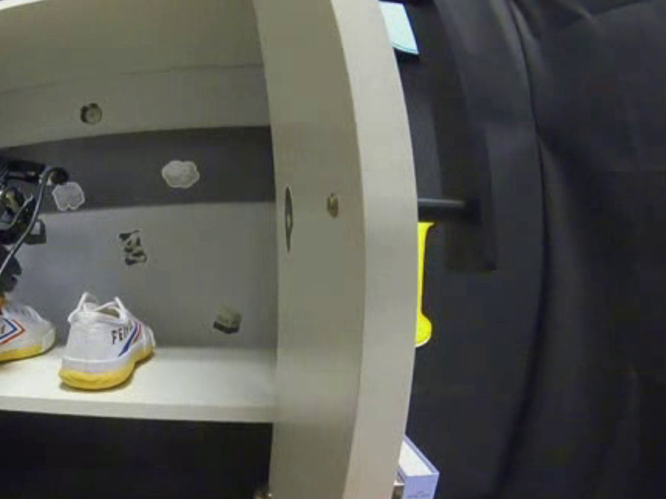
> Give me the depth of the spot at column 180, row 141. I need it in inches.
about 25.3 in
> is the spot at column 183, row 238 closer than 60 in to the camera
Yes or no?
yes
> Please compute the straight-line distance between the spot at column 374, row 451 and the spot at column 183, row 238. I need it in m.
about 0.567 m
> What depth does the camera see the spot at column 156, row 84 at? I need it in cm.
about 64.3 cm
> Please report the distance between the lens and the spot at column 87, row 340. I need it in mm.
about 353 mm
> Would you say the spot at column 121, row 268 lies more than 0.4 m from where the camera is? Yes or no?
yes
